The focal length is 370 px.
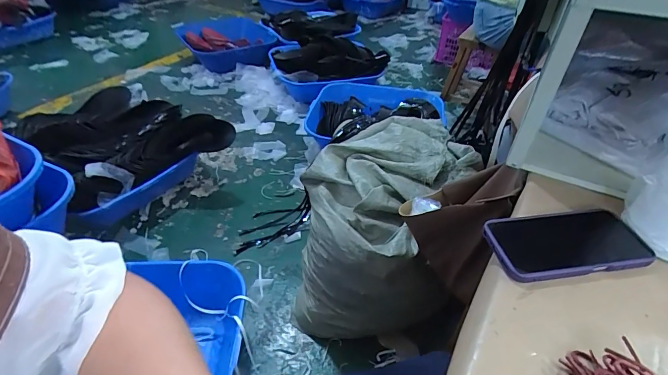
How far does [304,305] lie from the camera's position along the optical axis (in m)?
1.048

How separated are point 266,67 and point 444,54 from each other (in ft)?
3.328

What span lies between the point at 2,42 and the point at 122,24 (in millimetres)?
462

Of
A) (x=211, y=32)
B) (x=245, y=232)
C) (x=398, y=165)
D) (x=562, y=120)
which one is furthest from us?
(x=211, y=32)

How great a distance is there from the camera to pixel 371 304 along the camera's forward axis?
87.1 cm

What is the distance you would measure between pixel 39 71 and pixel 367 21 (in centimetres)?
143.6

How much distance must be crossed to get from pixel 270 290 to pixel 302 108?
0.820m

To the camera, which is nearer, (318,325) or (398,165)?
(398,165)

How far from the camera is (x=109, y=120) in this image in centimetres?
112.2

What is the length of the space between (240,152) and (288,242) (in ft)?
1.468

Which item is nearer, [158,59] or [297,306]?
[297,306]

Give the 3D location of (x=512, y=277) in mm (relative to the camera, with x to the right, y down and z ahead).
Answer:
(180, 90, 373)

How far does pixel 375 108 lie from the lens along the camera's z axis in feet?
5.466

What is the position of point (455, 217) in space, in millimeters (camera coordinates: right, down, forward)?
(205, 51, 628)

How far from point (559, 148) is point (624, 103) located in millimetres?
93

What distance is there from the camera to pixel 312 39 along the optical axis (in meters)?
1.444

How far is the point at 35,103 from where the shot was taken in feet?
4.489

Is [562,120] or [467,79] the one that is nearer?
[562,120]

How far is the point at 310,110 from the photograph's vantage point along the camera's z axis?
1.598 meters

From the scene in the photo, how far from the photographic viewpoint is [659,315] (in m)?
0.343

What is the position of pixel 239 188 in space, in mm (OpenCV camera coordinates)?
(-353, 3, 1393)

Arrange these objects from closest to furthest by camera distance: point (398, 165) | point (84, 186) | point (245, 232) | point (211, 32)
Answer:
point (398, 165) → point (84, 186) → point (245, 232) → point (211, 32)

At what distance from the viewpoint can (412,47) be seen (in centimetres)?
210.0
